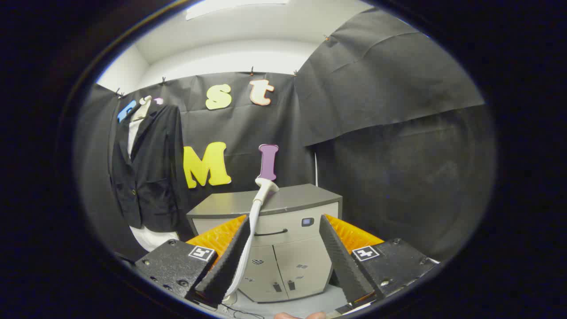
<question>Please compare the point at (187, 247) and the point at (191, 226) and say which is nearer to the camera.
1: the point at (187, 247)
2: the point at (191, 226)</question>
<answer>1</answer>
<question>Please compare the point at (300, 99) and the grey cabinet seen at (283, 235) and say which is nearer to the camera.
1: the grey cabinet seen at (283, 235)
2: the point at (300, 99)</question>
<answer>1</answer>
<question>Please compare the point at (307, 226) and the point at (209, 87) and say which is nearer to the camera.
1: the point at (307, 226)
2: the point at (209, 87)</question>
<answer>1</answer>
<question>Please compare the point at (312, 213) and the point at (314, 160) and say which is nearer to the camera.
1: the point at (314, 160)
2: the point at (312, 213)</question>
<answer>2</answer>
